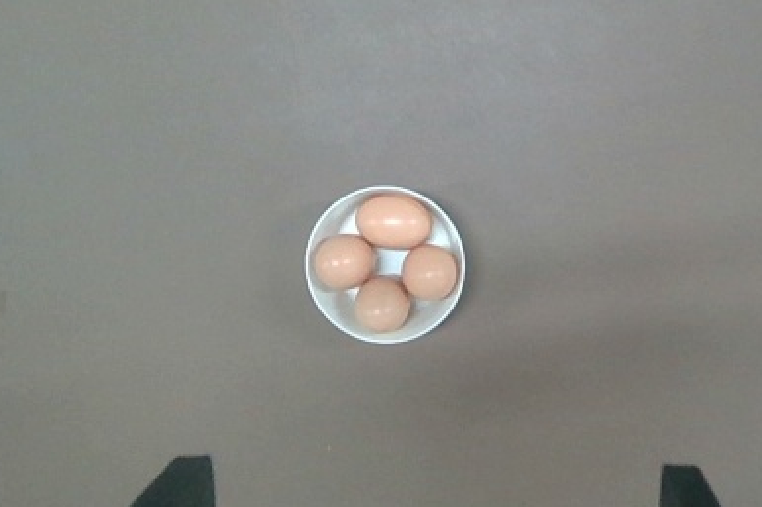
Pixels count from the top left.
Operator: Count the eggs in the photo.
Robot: There are four eggs.
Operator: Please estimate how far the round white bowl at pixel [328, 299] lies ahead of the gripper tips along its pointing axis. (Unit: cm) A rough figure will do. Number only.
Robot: 41
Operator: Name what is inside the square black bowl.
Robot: The bowl is round and white; it holds eggs.
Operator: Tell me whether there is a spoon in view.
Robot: No, there isn't.
